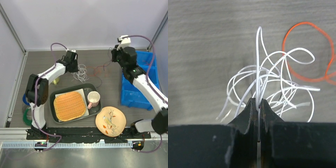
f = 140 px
1. I'd like to know which is nearer the camera: the spot at (221,40) or the spot at (311,104).
The spot at (221,40)
2. Give me the depth of the spot at (285,106).
23.4 cm
3. What depth would a depth sensor at the camera report for the spot at (235,87)?
21.3 cm
4. Give the depth of the spot at (184,82) relative to the camera.
20.0 cm
